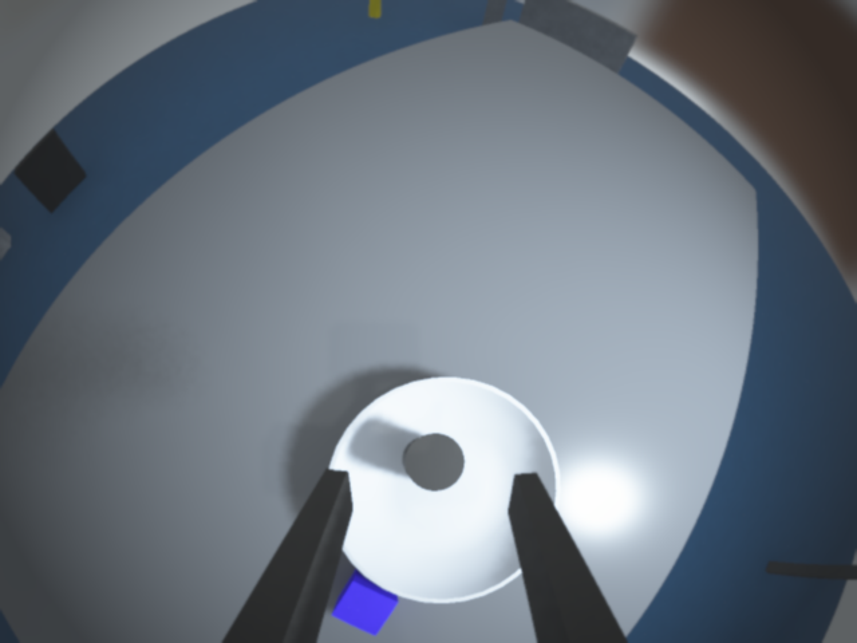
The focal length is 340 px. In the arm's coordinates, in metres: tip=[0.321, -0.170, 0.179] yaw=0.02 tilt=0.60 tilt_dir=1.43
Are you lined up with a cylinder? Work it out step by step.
Cylinder: pixel (434, 461)
Going straight down, the gripper lands at: (411, 472)
Error right in the image ≈ 0.013 m
Error up in the image ≈ 0.008 m
Image right, in the arm's axes = (cos(yaw), sin(yaw)) = (cos(0.02), sin(0.02)) = (1.000, 0.020)
Image up, in the arm's axes = (-sin(yaw), cos(yaw)) = (-0.020, 1.000)
Move = error right × image right + error up × image up = 0.013 × (1.000, 0.020) + 0.008 × (-0.020, 1.000) = (0.013, 0.008) m
New position = tip + move = (0.321, -0.170) + (0.013, 0.008) = (0.334, -0.162) m
Length of the move = √(0.013² + 0.008²) = 0.015 m
Lined up (within 0.02 m)? 0.015 < 0.02, so yes
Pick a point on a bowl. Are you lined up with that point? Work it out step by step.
Bowl: pixel (450, 523)
Going straight down, the gripper lands at: (411, 472)
Error right in the image ≈ 0.034 m
Error up in the image ≈ -0.044 m
Image right, in the arm's axes = (cos(yaw), sin(yaw)) = (cos(0.02), sin(0.02)) = (1.000, 0.020)
Image up, in the arm's axes = (-sin(yaw), cos(yaw)) = (-0.020, 1.000)
Move = error right × image right + error up × image up = 0.034 × (1.000, 0.020) + (-0.044) × (-0.020, 1.000) = (0.035, -0.043) m
New position = tip + move = (0.321, -0.170) + (0.035, -0.043) = (0.356, -0.213) m
Length of the move = √(0.035² + (-0.043)²) = 0.055 m
Lined up (within 0.02 m)? 0.055 ≥ 0.02, so no
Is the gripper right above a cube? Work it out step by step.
Cube: pixel (364, 603)
Going straight down, the gripper lands at: (411, 472)
Error right in the image ≈ -0.028 m
Error up in the image ≈ -0.100 m
Image right, in the arm's axes = (cos(yaw), sin(yaw)) = (cos(0.02), sin(0.02)) = (1.000, 0.020)
Image up, in the arm's axes = (-sin(yaw), cos(yaw)) = (-0.020, 1.000)
Move = error right × image right + error up × image up = -0.028 × (1.000, 0.020) + (-0.100) × (-0.020, 1.000) = (-0.026, -0.101) m
New position = tip + move = (0.321, -0.170) + (-0.026, -0.101) = (0.295, -0.271) m
Length of the move = √((-0.026)² + (-0.101)²) = 0.104 m
Lined up (within 0.02 m)? 0.104 ≥ 0.02, so no
